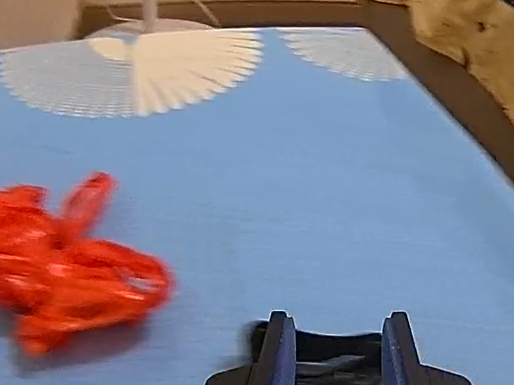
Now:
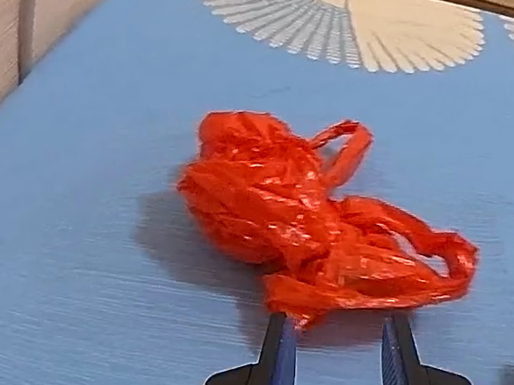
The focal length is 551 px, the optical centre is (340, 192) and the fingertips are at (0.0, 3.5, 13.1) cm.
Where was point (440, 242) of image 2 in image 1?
[143, 264]
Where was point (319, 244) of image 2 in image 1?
[46, 286]
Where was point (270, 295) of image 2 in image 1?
[19, 332]
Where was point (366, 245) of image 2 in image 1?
[85, 279]
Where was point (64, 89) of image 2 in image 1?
out of view
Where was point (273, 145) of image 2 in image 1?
[2, 215]
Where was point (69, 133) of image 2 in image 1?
out of view
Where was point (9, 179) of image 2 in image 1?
out of view
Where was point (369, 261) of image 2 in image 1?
[83, 291]
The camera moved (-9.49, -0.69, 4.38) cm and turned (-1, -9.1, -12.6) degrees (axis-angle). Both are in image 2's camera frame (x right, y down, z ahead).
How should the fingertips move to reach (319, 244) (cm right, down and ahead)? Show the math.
Same point in image 1: (46, 286)
Lens distortion: too large to triangulate
Depth by eye ≈ 19.5 cm
Right of the camera = (x - centre x) * depth / focal length = (319 - 340) * 19.5 / 551 = -0.7 cm
Down from the camera = (y - centre y) * depth / focal length = (244 - 192) * 19.5 / 551 = 1.8 cm
From the fingertips = (right, down, depth) - fingertips = (-0.7, 1.8, 19.5) - (0.0, 3.5, 13.1) = (-0.7, -1.7, 6.4) cm
Would the fingertips close on that exact spot? no
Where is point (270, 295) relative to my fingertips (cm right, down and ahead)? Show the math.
Same point in image 1: (19, 332)
Lens distortion: too large to triangulate
Depth by eye ≈ 19.0 cm
Right of the camera = (x - centre x) * depth / focal length = (270 - 340) * 19.0 / 551 = -2.4 cm
Down from the camera = (y - centre y) * depth / focal length = (295 - 192) * 19.0 / 551 = 3.6 cm
From the fingertips = (right, down, depth) - fingertips = (-2.4, 3.6, 19.0) - (0.0, 3.5, 13.1) = (-2.4, 0.1, 5.9) cm
Would the fingertips close on that exact spot? no
